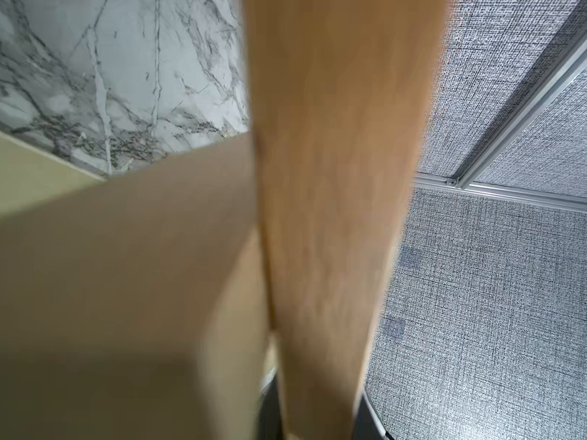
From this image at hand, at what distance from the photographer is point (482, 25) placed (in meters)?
0.38

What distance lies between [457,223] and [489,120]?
377 mm

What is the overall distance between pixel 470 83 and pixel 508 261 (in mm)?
586

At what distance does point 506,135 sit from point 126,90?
690 millimetres

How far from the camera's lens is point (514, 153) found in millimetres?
622

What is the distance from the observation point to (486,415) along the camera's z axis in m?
0.69

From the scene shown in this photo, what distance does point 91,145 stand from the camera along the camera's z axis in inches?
8.19

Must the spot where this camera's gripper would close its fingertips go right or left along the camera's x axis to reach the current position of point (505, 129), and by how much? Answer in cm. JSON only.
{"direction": "right", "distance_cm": 46.0}

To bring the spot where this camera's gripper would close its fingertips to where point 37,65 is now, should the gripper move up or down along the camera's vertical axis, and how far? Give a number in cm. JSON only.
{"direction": "up", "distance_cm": 14.6}

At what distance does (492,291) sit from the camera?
75.2 cm

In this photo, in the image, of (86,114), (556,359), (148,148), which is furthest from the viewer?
(556,359)

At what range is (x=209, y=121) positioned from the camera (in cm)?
32.1

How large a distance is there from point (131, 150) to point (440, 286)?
0.90m

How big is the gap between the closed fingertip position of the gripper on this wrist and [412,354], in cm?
86.8

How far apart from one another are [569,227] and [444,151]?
0.48m

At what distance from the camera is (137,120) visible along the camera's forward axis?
0.24m

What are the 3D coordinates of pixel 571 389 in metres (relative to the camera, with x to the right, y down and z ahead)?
(0.798, 0.455, 0.642)

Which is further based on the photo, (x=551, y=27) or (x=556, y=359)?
(x=556, y=359)

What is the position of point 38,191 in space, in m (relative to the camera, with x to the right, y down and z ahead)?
(-0.175, -0.018, 0.182)

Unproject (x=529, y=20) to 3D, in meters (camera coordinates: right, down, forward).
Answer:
(0.355, -0.282, 0.352)

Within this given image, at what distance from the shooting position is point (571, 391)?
25.25 inches

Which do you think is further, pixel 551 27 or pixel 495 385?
pixel 495 385

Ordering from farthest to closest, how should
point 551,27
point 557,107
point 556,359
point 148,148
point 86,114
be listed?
1. point 556,359
2. point 557,107
3. point 551,27
4. point 148,148
5. point 86,114

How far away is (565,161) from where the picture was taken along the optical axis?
1.931 feet

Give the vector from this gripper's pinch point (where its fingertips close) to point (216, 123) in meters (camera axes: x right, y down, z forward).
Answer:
(-0.107, -0.171, 0.240)

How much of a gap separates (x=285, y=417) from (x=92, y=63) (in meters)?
0.26

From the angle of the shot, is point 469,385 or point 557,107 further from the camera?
point 469,385
